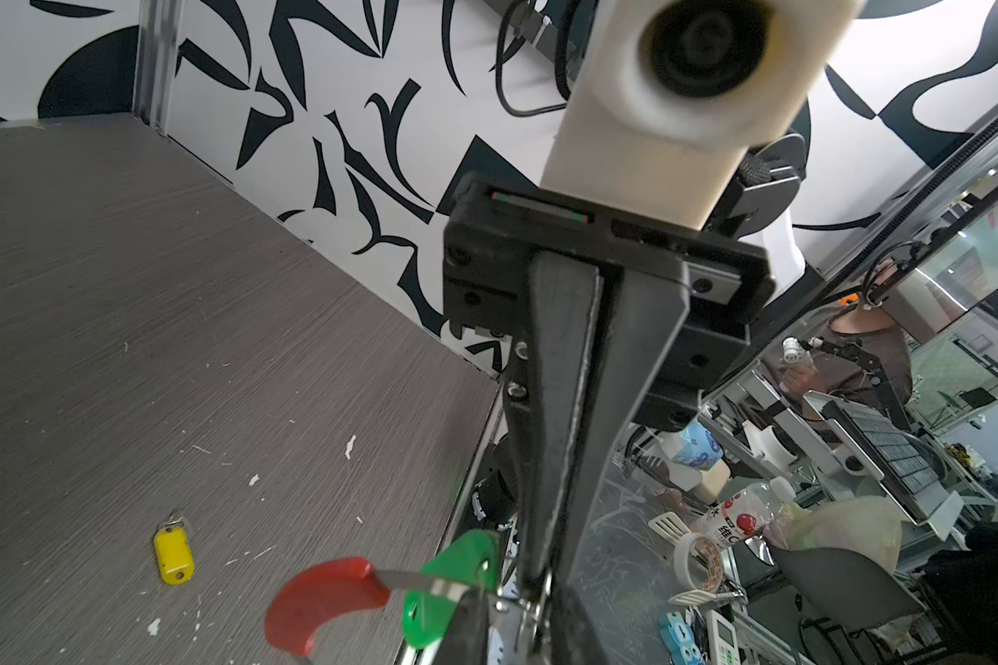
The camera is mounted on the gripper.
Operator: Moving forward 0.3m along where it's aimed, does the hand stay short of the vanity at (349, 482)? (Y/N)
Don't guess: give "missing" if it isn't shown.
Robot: missing
